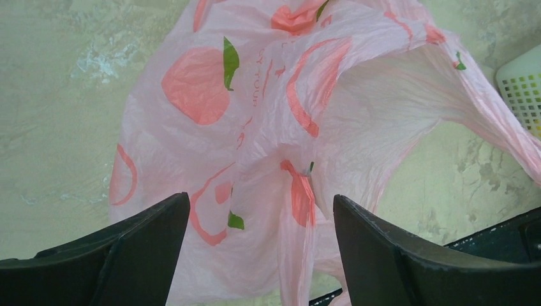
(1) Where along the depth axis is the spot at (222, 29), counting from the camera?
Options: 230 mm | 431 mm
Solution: 230 mm
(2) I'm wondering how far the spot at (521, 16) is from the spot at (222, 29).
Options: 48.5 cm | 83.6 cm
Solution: 48.5 cm
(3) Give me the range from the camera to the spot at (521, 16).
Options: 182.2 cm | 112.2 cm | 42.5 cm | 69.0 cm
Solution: 42.5 cm
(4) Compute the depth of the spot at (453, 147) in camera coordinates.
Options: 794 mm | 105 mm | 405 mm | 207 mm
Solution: 405 mm
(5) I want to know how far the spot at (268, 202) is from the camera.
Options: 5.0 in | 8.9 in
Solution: 8.9 in
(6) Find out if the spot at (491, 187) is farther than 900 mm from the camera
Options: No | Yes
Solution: No
